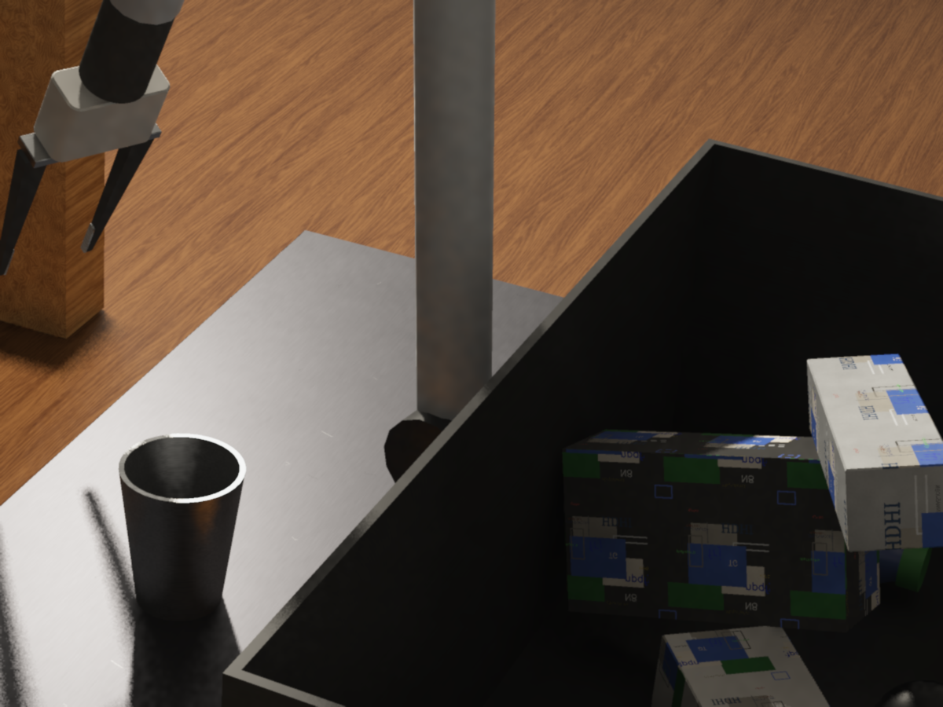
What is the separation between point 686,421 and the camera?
1460mm

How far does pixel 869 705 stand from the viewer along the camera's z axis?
1.256 meters

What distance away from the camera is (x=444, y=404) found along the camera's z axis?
1255mm

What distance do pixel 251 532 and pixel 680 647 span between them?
306mm

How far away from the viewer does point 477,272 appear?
4.012ft

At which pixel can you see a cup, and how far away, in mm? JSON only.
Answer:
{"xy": [180, 529], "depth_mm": 1235}

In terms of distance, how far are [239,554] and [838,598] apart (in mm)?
365

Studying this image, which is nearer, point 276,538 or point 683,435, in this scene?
point 683,435

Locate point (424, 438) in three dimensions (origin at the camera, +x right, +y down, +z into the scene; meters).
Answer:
(-0.026, 0.047, 1.259)

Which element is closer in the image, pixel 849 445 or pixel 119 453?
pixel 849 445

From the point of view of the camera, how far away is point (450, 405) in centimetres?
125.5

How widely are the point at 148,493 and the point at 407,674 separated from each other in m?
0.215

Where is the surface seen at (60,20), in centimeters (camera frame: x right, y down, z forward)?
(-48.1, -39.0, 266.2)

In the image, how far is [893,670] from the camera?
1.286 metres

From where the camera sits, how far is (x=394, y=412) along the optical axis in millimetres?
1490

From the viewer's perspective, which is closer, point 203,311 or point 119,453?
point 119,453

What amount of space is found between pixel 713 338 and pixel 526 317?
224 mm

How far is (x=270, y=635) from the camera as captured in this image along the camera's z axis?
0.909 m
